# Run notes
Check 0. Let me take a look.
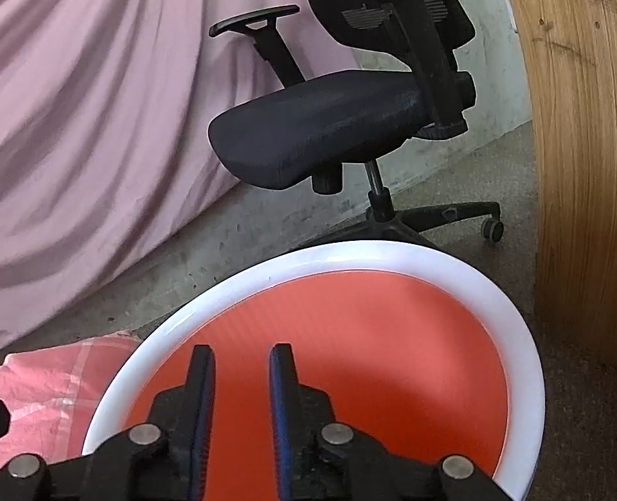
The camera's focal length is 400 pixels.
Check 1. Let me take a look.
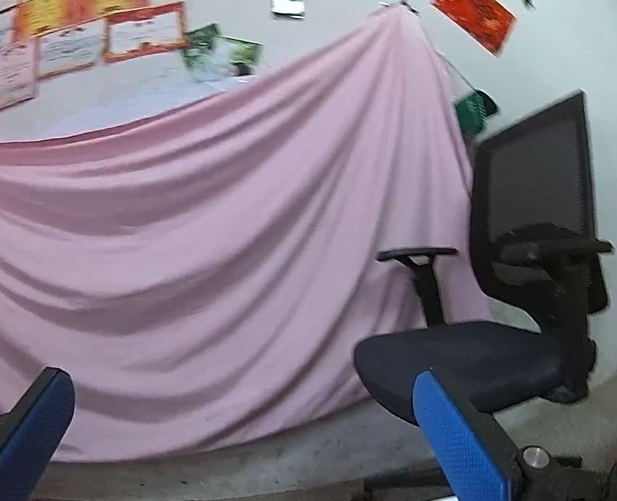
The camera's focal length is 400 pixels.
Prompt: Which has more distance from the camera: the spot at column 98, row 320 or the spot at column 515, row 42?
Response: That would be the spot at column 515, row 42.

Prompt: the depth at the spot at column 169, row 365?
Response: The camera is 94.7 cm from the spot at column 169, row 365.

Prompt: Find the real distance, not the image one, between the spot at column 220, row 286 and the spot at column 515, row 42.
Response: About 147.1 cm.

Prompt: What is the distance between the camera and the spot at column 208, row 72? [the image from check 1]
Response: Approximately 107.6 cm.

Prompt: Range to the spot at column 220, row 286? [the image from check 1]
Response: About 99.4 cm from the camera.

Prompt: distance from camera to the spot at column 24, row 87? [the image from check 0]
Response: 70.9 cm or so.

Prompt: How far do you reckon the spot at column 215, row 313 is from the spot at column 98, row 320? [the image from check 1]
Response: ~31.6 cm

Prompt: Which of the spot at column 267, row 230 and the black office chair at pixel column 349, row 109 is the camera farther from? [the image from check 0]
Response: The spot at column 267, row 230, I'd say.

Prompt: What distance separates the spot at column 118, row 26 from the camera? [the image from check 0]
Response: About 76.4 cm from the camera.

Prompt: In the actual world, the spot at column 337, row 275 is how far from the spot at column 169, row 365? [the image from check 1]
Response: I'd say 49.8 cm.

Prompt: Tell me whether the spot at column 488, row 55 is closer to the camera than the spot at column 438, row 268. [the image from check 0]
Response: no

